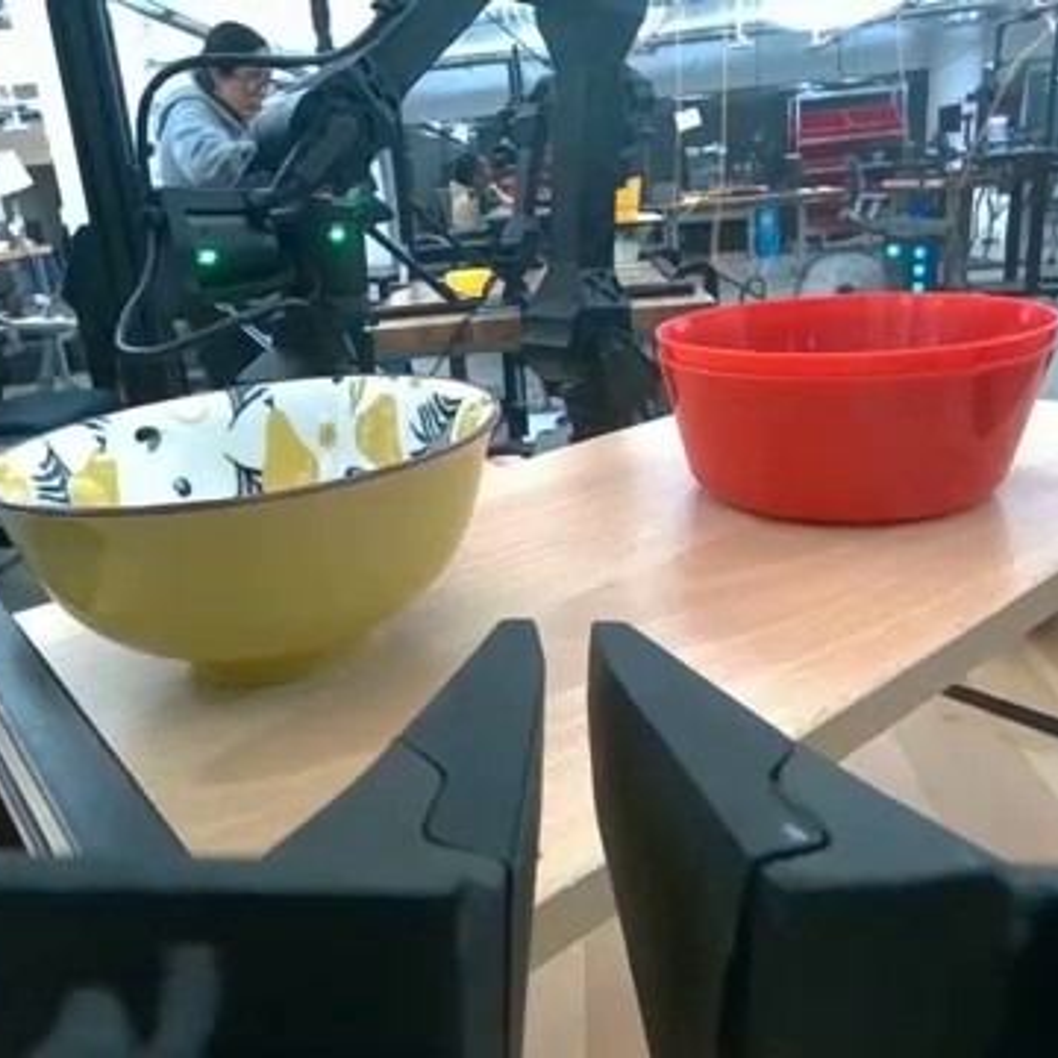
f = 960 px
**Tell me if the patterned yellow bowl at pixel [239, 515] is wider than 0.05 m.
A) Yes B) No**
A) Yes

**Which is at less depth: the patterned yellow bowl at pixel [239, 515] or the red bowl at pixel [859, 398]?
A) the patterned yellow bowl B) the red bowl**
A) the patterned yellow bowl

